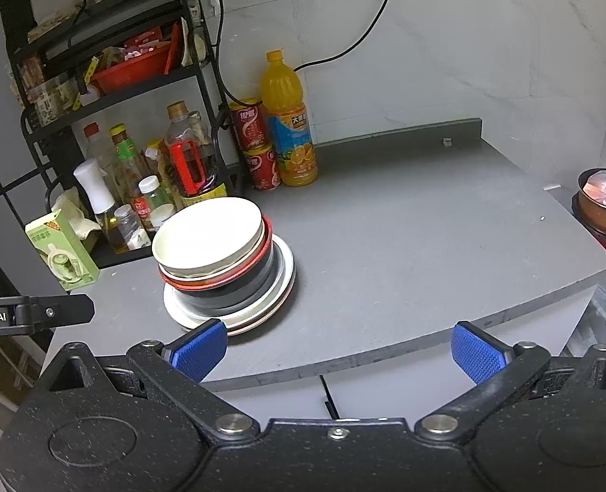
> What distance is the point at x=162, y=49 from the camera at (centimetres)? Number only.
47.2
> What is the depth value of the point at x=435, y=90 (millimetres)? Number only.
700
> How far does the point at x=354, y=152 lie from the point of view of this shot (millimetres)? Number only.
770
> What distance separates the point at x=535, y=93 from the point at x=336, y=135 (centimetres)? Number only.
55.8
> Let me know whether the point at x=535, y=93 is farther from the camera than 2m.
no
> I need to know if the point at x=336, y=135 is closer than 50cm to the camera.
no
